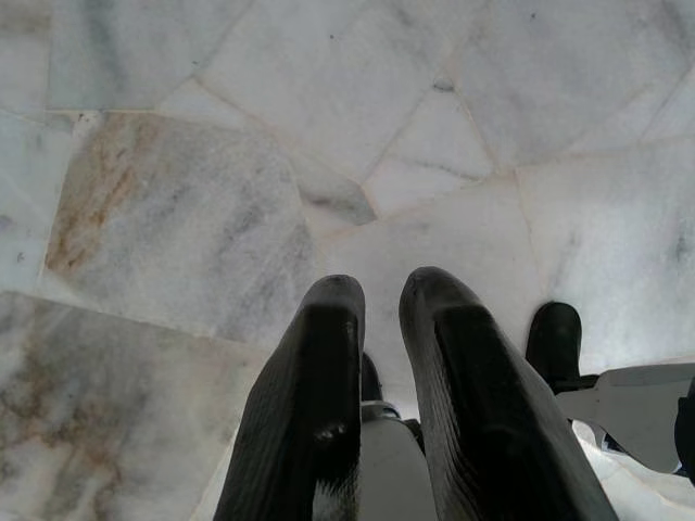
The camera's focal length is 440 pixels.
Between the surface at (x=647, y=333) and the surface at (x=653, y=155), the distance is 27 cm.
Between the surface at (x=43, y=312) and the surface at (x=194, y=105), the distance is 40 cm.
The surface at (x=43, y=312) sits 68 cm from the camera.
